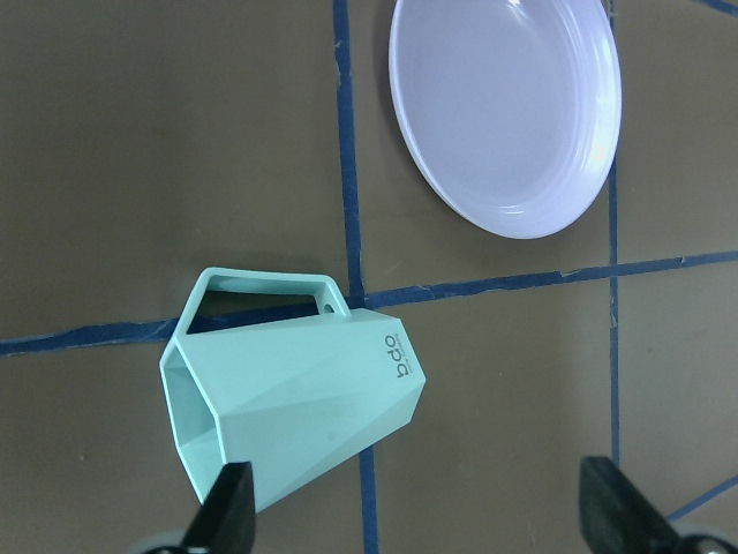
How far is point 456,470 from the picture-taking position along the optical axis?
1.186 ft

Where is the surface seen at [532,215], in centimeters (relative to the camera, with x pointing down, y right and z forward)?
(-4.4, 11.0, 36.7)

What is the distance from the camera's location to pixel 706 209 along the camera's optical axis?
508 mm

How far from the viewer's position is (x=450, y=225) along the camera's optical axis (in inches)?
13.70

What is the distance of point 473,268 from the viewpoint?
36.1cm

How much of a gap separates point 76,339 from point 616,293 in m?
0.392

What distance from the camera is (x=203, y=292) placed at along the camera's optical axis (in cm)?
25.3

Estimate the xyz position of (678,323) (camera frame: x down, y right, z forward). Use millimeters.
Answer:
(41, 283, 493)

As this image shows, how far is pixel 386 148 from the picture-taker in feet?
1.050

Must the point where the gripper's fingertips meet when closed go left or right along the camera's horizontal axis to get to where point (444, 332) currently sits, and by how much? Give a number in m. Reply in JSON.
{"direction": "right", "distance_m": 0.035}

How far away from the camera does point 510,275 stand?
379 mm

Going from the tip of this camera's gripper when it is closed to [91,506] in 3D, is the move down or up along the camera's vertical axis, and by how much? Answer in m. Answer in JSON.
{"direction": "down", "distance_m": 0.047}

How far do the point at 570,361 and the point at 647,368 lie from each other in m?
0.104

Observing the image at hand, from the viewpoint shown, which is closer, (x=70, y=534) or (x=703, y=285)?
(x=70, y=534)

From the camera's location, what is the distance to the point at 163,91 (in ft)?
0.834

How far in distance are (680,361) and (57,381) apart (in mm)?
503

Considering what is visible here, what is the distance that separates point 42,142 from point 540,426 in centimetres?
36.2

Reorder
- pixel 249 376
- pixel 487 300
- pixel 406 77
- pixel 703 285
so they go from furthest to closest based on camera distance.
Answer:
pixel 703 285 > pixel 487 300 > pixel 406 77 > pixel 249 376

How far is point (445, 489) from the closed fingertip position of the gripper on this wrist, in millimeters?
217

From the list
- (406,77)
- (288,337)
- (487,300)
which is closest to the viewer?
(288,337)

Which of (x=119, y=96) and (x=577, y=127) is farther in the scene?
(x=577, y=127)

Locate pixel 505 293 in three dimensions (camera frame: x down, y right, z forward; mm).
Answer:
(10, 94, 378)

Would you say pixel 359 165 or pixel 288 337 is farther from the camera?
pixel 359 165

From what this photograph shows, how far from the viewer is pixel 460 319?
35.7 centimetres

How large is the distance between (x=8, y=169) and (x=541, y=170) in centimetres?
31.8

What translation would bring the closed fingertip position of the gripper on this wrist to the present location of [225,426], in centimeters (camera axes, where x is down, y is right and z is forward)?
(-0.3, -6.7, 3.9)

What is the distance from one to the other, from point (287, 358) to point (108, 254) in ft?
0.320
